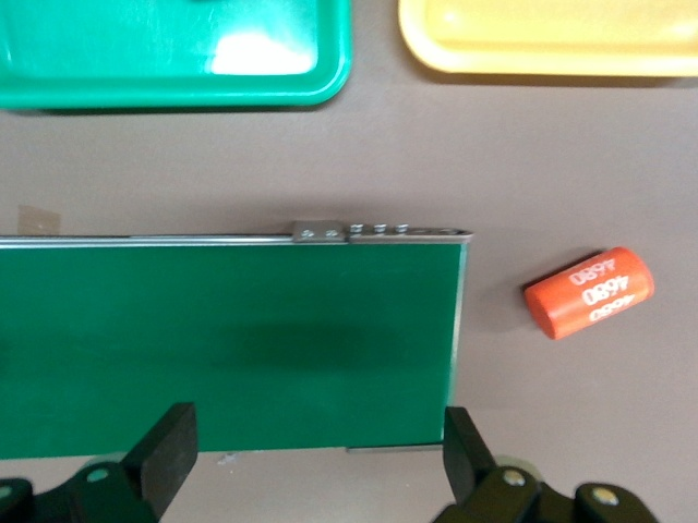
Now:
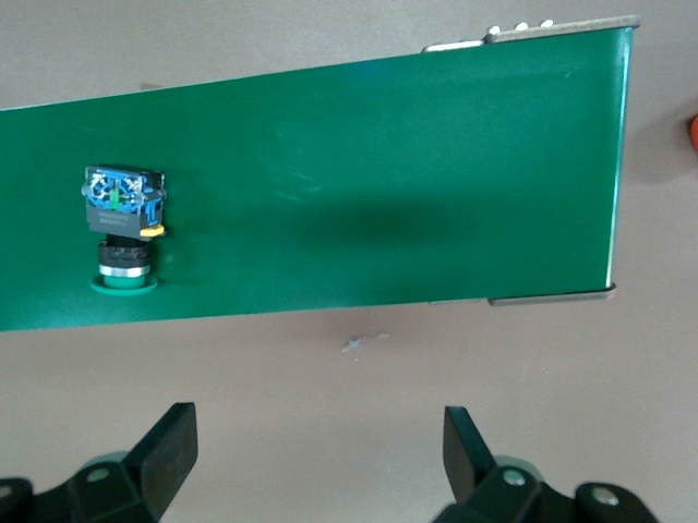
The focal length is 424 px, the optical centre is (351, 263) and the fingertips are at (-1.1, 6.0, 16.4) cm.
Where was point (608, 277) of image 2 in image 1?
[444, 432]
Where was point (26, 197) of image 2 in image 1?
out of view
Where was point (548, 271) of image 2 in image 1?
[394, 426]
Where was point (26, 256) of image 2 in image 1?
out of view
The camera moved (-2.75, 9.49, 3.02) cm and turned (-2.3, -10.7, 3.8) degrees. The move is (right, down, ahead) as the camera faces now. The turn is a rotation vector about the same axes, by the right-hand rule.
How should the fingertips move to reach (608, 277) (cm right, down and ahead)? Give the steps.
Match in image 1: (444, 432)
Lens distortion: small
Corrected for the turn = (444, 432) rotated by (2.3, 10.7, -3.8) degrees = (541, 413)
Disparity in y = 413 − 277 = 136 px
Pixels from centre = 413 − 263 = 150 px
Depth = (focal length × move down − pixels from centre × move ahead) / disparity = (424 × 9.49 − 150 × 3.02) / 136 = (4023.76 − 453) / 136 = 3570.76 / 136 = 26.3 cm
Right of the camera = (x − centre x) × depth / focal length = (608 − 351) × 26.3 / 424 = 15.9 cm
Down from the camera = (y − centre y) × depth / focal length = (277 − 263) × 26.3 / 424 = 0.9 cm
From the fingertips = (right, down, depth) − fingertips = (15.9, 0.9, 26.3) − (-1.1, 6.0, 16.4) = (17.0, -5.1, 9.9) cm
Between the fingers? no
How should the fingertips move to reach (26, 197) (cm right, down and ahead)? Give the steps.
Match in image 1: out of view, so can't triangulate
Depth ≈ 27.2 cm
Right of the camera ≈ -21.2 cm
Down from the camera ≈ -4.3 cm
From the fingertips = (right, down, depth) − fingertips = (-21.2, -4.3, 27.2) − (-1.1, 6.0, 16.4) = (-20.1, -10.3, 10.8) cm
Between the fingers? no
